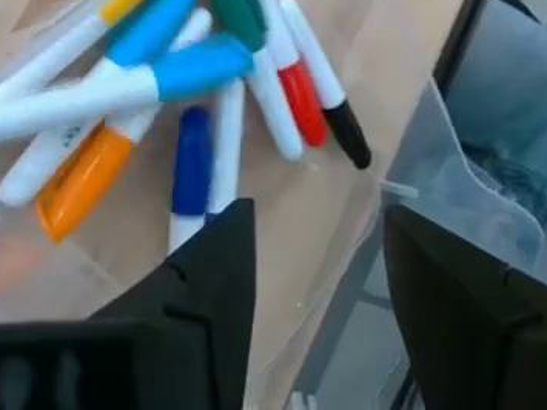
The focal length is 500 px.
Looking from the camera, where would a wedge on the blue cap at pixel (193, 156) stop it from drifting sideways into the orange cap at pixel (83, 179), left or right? left
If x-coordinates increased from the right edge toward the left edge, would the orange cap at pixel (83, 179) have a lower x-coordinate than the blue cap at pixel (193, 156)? no
